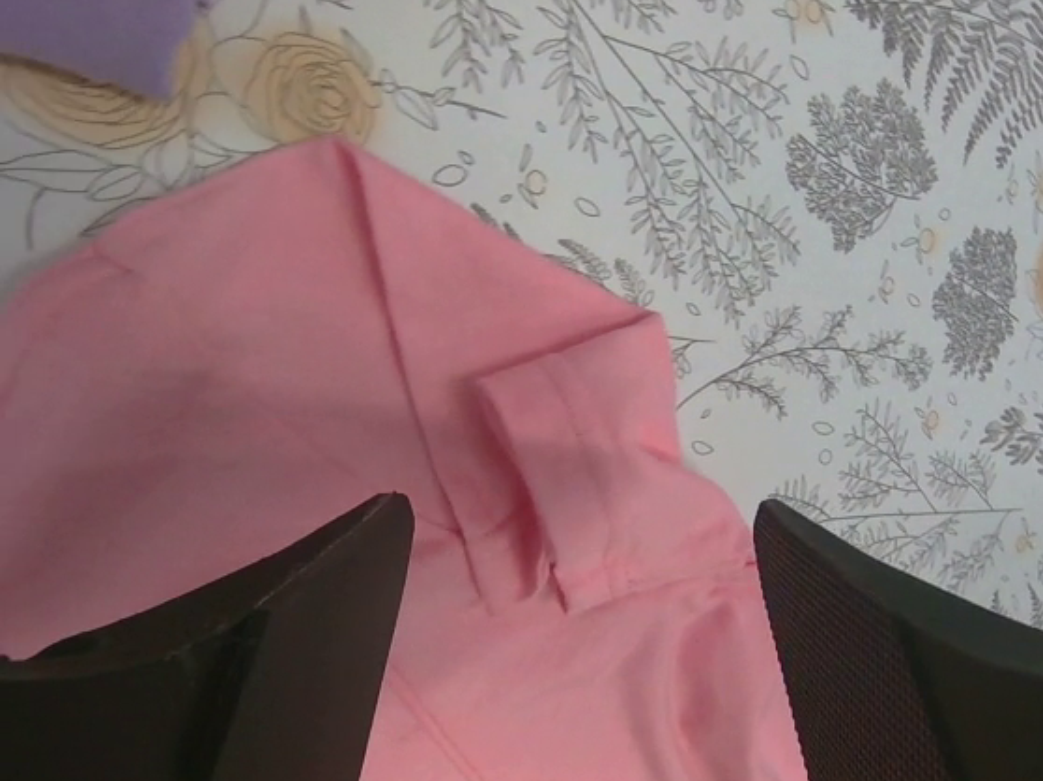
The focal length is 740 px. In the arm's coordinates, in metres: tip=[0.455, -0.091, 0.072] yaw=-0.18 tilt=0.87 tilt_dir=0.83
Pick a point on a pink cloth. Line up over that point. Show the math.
Pink cloth: at (301, 335)
Spot straight below the gripper: (483, 469)
Offset right in the picture: about -0.041 m
Offset up in the picture: about 0.035 m
Picture right, in the arm's axes = (cos(yaw), sin(yaw)) = (cos(-0.18), sin(-0.18)) = (0.984, -0.179)
Picture up, in the arm's axes = (-sin(yaw), cos(yaw)) = (0.179, 0.984)
Move = offset right * picture right + offset up * picture up = -0.041 * (0.984, -0.179) + 0.035 * (0.179, 0.984) = (-0.034, 0.042) m
Target = tip + move = (0.455, -0.091) + (-0.034, 0.042) = (0.421, -0.049) m
Distance to move = sqrt((-0.034)^2 + 0.042^2) = 0.054 m
Already lined up (within 0.02 m)? 0.054 >= 0.02, so no
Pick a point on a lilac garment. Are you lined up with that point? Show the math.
Lilac garment: at (114, 27)
Spot straight below the gripper: (483, 469)
Offset right in the picture: about -0.072 m
Offset up in the picture: about 0.090 m
Picture right, in the arm's axes = (cos(yaw), sin(yaw)) = (cos(-0.18), sin(-0.18)) = (0.984, -0.179)
Picture up, in the arm's axes = (-sin(yaw), cos(yaw)) = (0.179, 0.984)
Move = offset right * picture right + offset up * picture up = -0.072 * (0.984, -0.179) + 0.090 * (0.179, 0.984) = (-0.055, 0.101) m
Target = tip + move = (0.455, -0.091) + (-0.055, 0.101) = (0.400, 0.010) m
Distance to move = sqrt((-0.055)^2 + 0.101^2) = 0.115 m
Lined up (within 0.02 m)? 0.115 >= 0.02, so no
